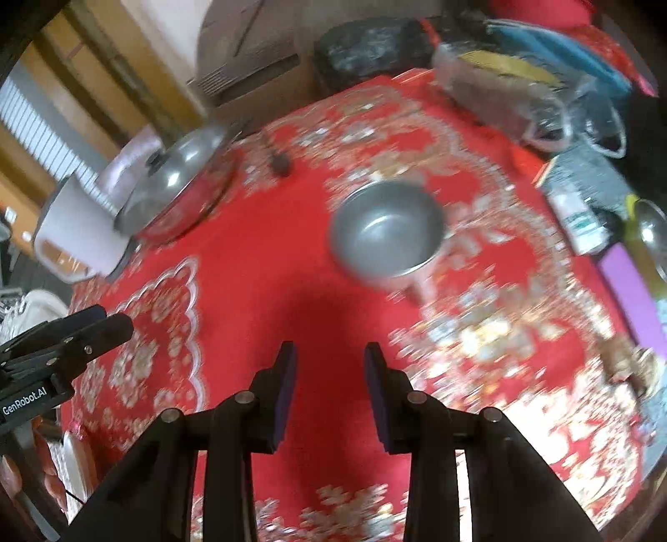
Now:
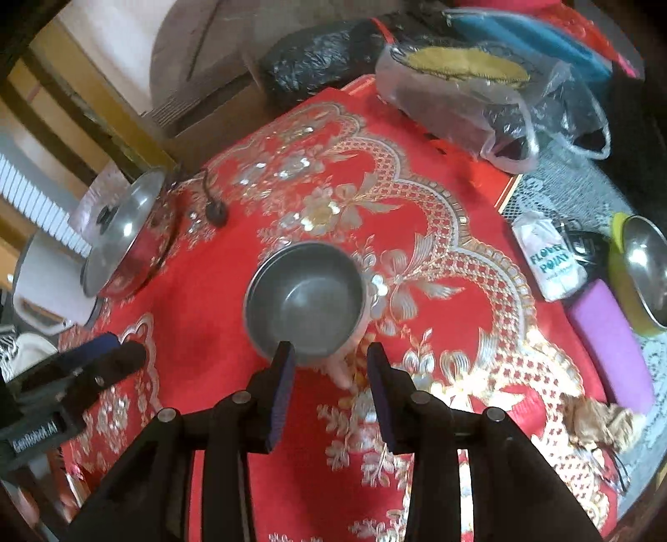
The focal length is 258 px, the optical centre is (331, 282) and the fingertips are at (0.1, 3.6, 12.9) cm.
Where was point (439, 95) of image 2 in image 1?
[490, 88]
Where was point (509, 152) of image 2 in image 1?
[548, 137]
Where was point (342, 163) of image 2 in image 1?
[404, 134]
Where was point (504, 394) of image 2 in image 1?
[551, 326]
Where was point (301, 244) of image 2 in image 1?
[386, 182]
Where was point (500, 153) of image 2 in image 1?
[541, 137]
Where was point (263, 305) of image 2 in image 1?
[344, 233]
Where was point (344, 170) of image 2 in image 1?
[407, 140]
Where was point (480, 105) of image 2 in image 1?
[526, 99]
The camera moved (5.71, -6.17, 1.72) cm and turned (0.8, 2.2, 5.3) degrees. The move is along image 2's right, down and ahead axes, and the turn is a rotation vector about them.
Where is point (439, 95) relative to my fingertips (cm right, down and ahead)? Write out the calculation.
Same point in image 1: (490, 88)
Lens distortion: too large to triangulate
Depth by eye ≈ 19.6 cm
Right of the camera ≈ 11.2 cm
Down from the camera ≈ -19.4 cm
Offset = (right, down, depth) - fingertips = (11.2, -19.4, 19.6) - (0.1, 3.6, 12.9) = (11.1, -23.0, 6.7) cm
Would the fingertips close on that exact spot? no
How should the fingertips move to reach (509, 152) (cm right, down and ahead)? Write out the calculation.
Same point in image 1: (548, 137)
Lens distortion: too large to triangulate
Depth by eye ≈ 17.8 cm
Right of the camera ≈ 17.0 cm
Down from the camera ≈ -12.4 cm
Offset = (right, down, depth) - fingertips = (17.0, -12.4, 17.8) - (0.1, 3.6, 12.9) = (16.9, -16.0, 4.9) cm
Would the fingertips close on that exact spot? no
